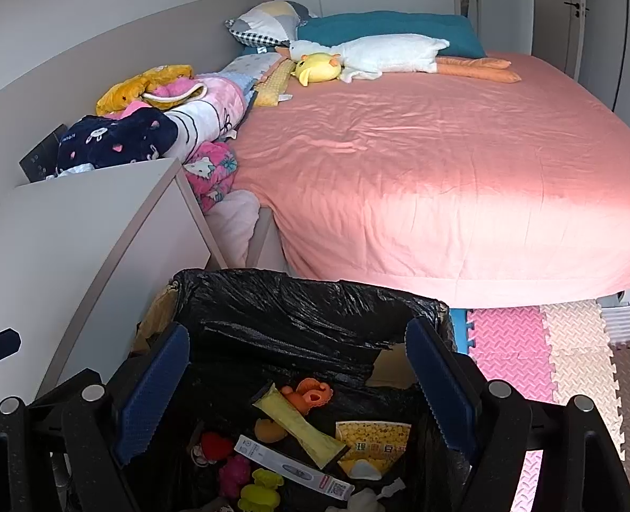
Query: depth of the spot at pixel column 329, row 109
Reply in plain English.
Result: That's 42.0 inches.
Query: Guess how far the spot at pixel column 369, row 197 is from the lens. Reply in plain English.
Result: Roughly 30.1 inches.
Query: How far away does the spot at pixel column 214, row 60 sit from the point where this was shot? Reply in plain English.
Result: 52.0 inches from the camera.
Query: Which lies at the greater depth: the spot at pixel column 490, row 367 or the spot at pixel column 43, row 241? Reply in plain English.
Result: Farther: the spot at pixel column 490, row 367
